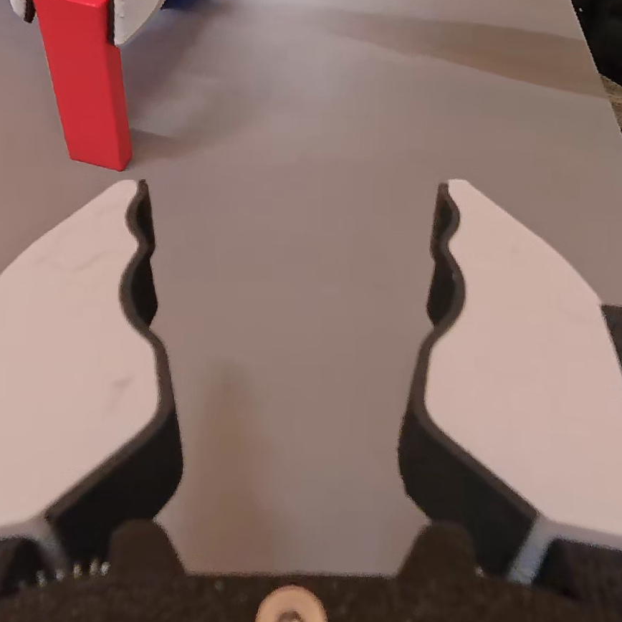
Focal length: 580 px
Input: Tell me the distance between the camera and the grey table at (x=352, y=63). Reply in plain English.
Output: Approximately 38.3 centimetres.
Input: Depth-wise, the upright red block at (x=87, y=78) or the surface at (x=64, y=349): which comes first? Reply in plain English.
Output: Should be the surface at (x=64, y=349).
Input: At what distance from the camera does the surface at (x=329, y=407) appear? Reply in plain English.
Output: Roughly 23.5 centimetres from the viewpoint.
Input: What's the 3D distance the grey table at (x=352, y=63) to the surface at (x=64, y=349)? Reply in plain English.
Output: About 35.7 centimetres, straight-line.
